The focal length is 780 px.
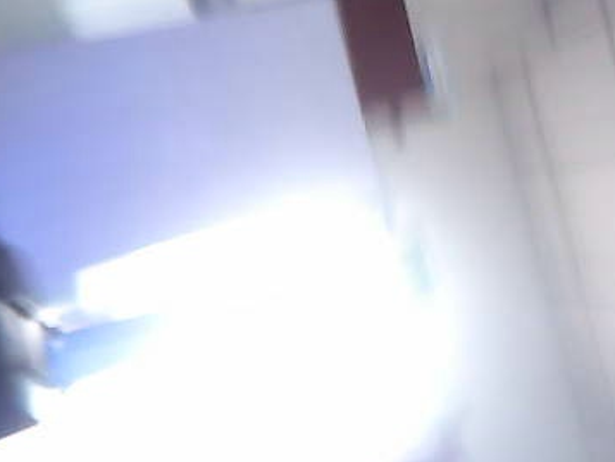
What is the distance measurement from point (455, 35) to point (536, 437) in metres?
1.341

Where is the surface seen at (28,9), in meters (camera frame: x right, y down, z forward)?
(-0.260, -0.207, 0.707)

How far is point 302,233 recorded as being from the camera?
0.653 m

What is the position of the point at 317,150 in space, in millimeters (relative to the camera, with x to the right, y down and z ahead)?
(9, -67, 650)

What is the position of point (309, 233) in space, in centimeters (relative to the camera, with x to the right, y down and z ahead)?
(0.1, 0.2, 65.4)

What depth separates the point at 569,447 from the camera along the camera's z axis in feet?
8.825

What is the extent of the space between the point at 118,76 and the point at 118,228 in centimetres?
12.1

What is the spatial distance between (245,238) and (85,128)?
0.515ft

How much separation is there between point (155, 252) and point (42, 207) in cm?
9.7

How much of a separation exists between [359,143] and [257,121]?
8.8cm

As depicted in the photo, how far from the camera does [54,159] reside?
0.603 m

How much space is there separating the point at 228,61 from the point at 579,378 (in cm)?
235.2

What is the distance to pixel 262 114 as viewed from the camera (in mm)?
638

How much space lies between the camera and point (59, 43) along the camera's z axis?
0.598 metres

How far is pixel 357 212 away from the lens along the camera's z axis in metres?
0.662

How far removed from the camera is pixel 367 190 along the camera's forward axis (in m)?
0.663

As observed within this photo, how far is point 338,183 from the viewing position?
656mm

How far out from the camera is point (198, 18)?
2.036 feet
